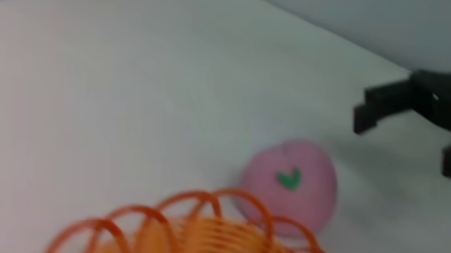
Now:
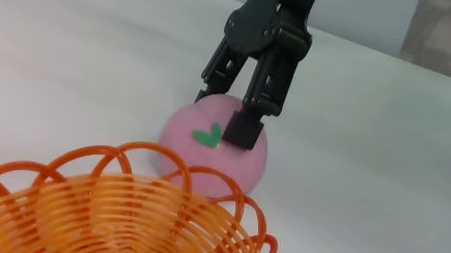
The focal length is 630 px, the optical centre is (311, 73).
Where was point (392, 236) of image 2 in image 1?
out of view
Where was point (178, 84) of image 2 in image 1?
[249, 109]
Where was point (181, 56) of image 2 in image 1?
[251, 77]
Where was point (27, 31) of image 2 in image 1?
[114, 44]
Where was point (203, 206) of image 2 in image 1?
out of view
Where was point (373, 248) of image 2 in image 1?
out of view
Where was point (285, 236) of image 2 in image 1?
out of view
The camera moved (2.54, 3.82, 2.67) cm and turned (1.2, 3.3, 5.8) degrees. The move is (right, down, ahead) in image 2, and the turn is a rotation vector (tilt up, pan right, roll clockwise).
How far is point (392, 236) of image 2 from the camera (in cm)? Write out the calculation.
Same point in image 1: out of view, so can't triangulate
Estimated depth ≈ 36.4 cm
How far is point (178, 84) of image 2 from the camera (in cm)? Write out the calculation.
Same point in image 1: (249, 109)
Lens distortion: small
Without the rotation = (249, 109) rotated by (-1.2, -3.3, -5.8) degrees = (217, 131)
Disparity in y = 131 - 84 = 47 px
Pixels from centre = 131 - 73 = 58 px
Depth = (focal length * move down - pixels from centre * move ahead) / disparity = (630 * 3.82 - 58 * 2.67) / 47 = (2406.6 - 154.86) / 47 = 2251.74 / 47 = 47.9 cm
